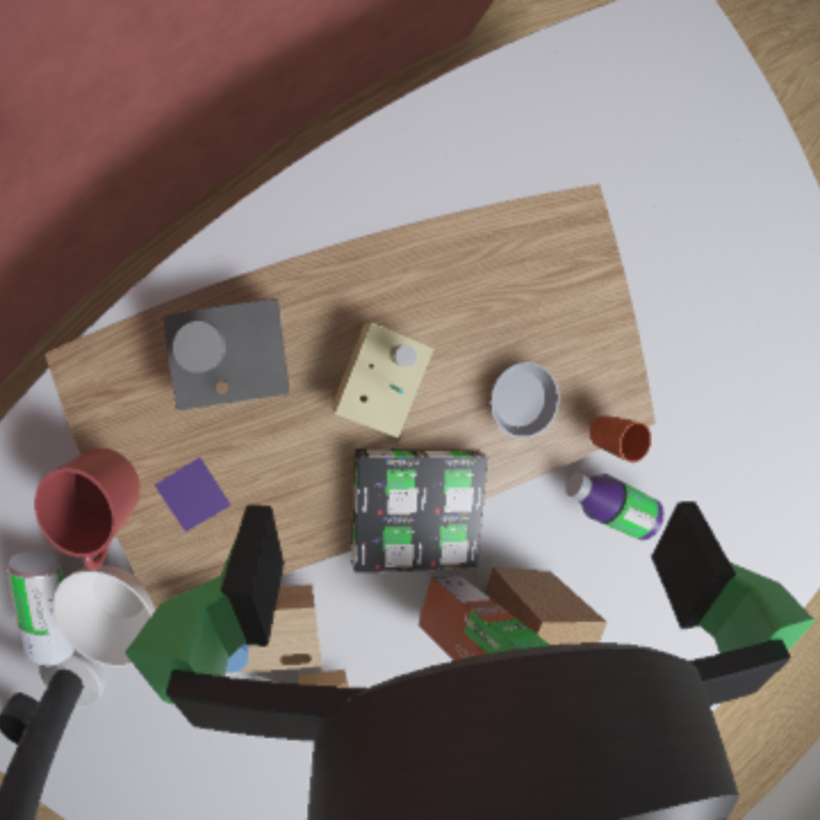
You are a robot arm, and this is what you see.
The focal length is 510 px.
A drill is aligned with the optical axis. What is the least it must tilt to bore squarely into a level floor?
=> 16 deg
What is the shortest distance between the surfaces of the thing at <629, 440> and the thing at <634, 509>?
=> 25mm
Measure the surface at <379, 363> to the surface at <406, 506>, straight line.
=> 152mm
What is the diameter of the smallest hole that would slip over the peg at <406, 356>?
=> 20mm
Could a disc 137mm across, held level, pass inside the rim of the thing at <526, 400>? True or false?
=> false
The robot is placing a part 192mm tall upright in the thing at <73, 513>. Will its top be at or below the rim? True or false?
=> false
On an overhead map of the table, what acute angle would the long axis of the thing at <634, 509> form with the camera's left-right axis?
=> 26 deg
